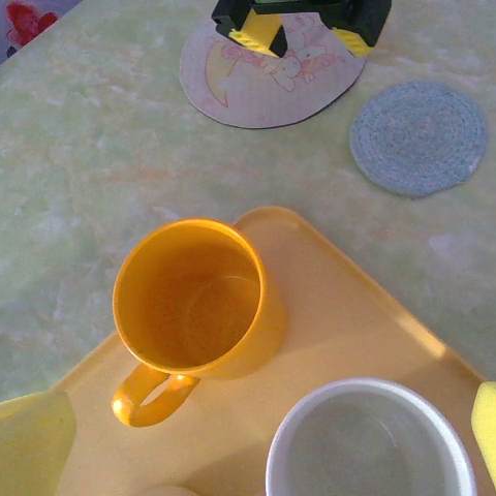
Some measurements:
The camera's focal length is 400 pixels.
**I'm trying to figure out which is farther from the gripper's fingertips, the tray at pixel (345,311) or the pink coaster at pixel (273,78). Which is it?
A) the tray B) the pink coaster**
B) the pink coaster

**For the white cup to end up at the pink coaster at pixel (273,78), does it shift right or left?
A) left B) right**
A) left

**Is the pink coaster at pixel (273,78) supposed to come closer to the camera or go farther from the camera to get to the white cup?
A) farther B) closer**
B) closer

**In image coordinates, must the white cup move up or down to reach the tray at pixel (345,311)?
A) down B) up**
B) up

